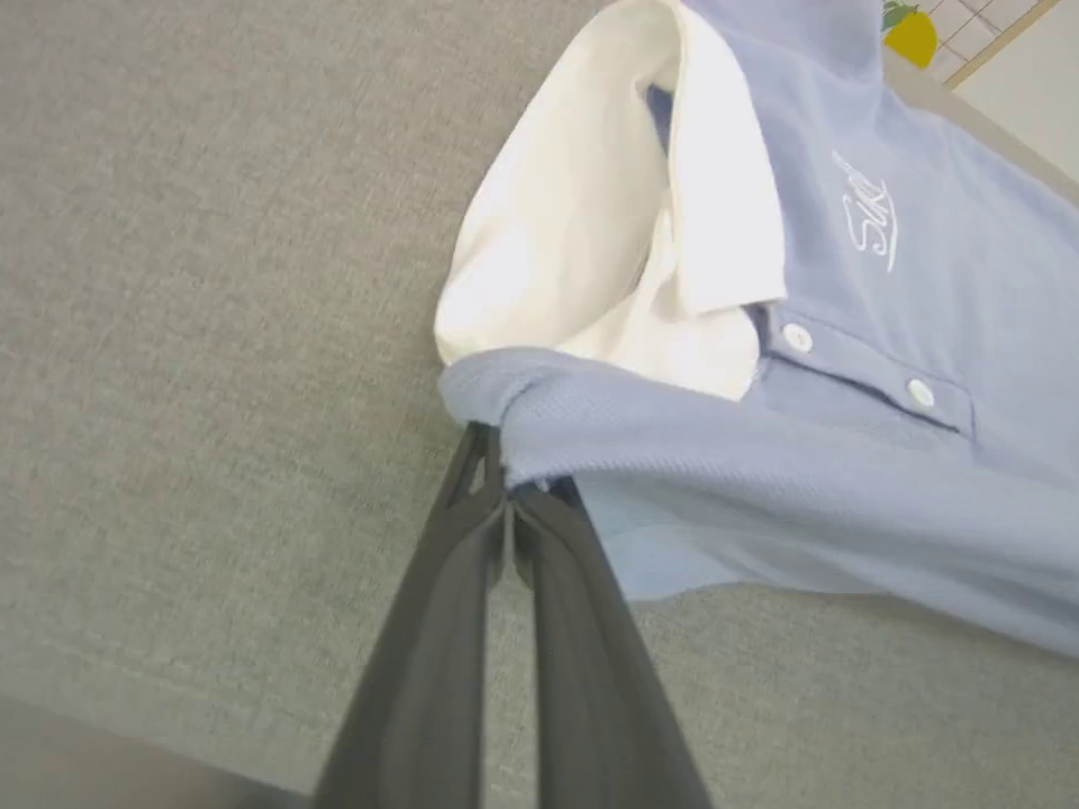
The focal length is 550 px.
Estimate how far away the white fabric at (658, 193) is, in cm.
20.3
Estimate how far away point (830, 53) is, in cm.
28.1
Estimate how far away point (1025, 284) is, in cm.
27.6
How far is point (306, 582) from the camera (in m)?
0.15
